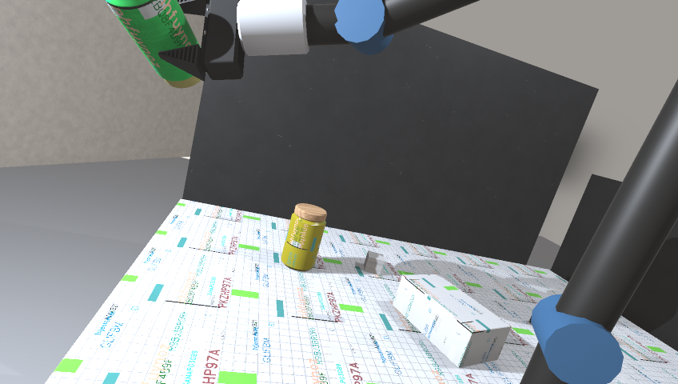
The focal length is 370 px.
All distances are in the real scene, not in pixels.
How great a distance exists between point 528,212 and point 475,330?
822 millimetres

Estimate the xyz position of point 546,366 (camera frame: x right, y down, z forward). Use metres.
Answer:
(0.193, 0.162, 0.342)

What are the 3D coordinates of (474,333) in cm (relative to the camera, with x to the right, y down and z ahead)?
(18.8, 19.6, 51.1)

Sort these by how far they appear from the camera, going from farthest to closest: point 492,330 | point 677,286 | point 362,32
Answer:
point 677,286, point 492,330, point 362,32

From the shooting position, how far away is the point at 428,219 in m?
1.138

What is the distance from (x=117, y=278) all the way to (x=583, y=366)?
2113 millimetres

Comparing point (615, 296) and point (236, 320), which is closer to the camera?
point (615, 296)

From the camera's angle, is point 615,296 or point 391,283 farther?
point 391,283

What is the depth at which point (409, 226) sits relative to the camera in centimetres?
113.1

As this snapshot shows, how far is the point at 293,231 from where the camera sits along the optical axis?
664 mm

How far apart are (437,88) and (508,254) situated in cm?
61.3

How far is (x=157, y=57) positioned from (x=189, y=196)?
0.594 m

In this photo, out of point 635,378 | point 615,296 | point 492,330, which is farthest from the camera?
point 635,378

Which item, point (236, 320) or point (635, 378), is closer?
point (236, 320)

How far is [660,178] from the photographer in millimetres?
294

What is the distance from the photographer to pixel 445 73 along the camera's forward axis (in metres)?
1.023

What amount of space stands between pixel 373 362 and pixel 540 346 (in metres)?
0.210

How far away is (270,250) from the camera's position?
2.410 ft

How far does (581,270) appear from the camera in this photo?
0.333 metres

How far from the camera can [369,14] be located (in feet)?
1.343

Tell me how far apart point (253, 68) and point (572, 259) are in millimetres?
1067

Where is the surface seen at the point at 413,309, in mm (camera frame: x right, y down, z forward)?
(123, 193, 605)

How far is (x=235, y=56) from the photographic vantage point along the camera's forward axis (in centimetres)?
41.1
